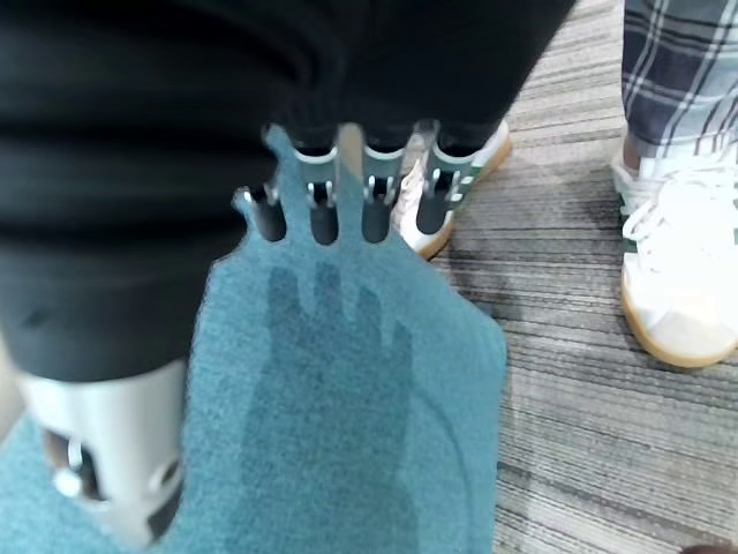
camera depth of the spot at 619,351: 0.347 m
deeper of the spot at 305,146 and the spot at 394,442: the spot at 394,442
the spot at 656,81 or the spot at 374,64 nearer camera: the spot at 374,64
camera depth of the spot at 303,155: 0.119 m
straight-line distance the spot at 656,81 to the spot at 394,442: 0.316 m
depth reading for the spot at 150,492: 0.072 m
line length the spot at 305,146 to the spot at 150,492: 0.095 m
